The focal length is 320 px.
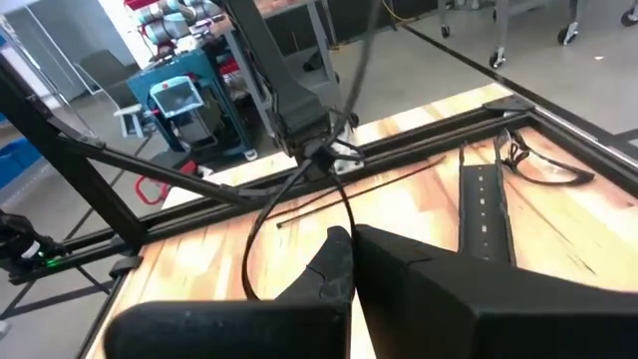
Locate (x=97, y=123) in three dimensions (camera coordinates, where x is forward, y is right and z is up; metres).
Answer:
(3.709, -2.589, 0.680)

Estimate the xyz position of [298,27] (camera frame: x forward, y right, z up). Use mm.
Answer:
(2958, -200, 1420)

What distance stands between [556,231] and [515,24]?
3.49 m

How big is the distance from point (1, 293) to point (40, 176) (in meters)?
1.75

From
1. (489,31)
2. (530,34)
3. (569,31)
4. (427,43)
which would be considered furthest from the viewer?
(427,43)

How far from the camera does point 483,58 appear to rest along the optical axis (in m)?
2.70

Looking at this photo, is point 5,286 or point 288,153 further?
point 5,286

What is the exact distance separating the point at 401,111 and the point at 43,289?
269.5 centimetres

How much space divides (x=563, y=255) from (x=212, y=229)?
512 mm

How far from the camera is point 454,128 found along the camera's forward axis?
1.898ft

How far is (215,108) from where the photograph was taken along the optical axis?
2.47 m

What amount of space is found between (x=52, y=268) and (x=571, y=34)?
3383 mm

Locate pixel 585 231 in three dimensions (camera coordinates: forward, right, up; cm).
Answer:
(35.5, 29.5, -5.6)

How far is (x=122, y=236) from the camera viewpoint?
589 mm

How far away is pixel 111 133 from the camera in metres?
3.31

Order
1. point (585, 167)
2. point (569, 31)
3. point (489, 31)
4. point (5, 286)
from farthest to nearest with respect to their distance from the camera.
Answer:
point (489, 31)
point (569, 31)
point (5, 286)
point (585, 167)

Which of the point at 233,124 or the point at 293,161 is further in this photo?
the point at 233,124

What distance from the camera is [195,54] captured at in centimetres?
210.9

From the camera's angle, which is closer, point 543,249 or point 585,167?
point 543,249

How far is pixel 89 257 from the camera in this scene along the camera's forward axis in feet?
2.04

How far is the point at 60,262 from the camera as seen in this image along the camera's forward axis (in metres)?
0.63

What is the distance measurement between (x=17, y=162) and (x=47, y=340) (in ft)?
7.51

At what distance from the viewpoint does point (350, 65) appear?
139.82 inches
